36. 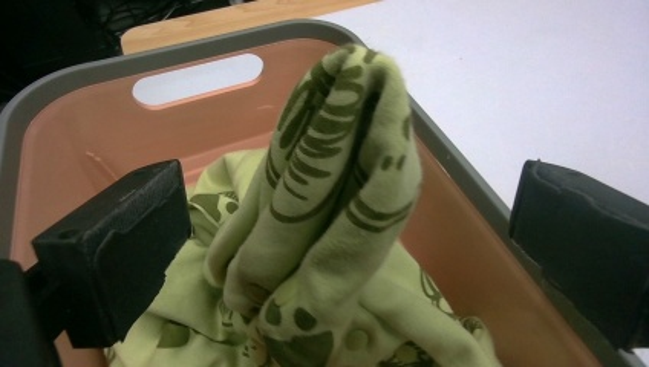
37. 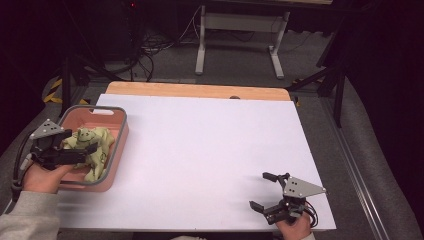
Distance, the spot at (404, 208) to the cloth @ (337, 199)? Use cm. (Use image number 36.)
1.7 centimeters.
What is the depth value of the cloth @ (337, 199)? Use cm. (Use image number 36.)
8.1 centimeters.
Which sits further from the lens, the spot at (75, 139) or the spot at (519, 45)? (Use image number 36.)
The spot at (519, 45).
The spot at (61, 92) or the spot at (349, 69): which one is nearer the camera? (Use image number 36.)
The spot at (349, 69).
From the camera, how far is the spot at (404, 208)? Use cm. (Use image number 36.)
7.3 centimeters.
